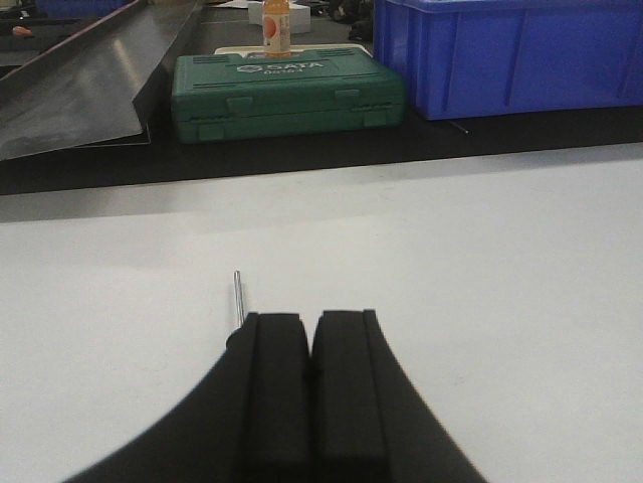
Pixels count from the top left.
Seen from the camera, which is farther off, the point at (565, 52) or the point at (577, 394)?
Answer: point at (565, 52)
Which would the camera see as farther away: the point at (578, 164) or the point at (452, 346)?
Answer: point at (578, 164)
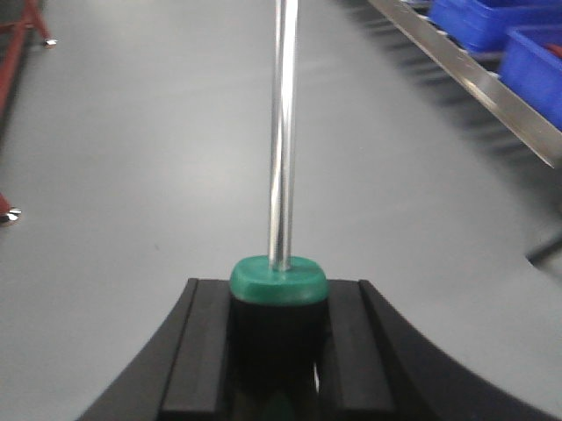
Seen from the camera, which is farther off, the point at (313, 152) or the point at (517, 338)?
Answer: point at (313, 152)
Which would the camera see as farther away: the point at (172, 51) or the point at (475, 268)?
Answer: point at (172, 51)
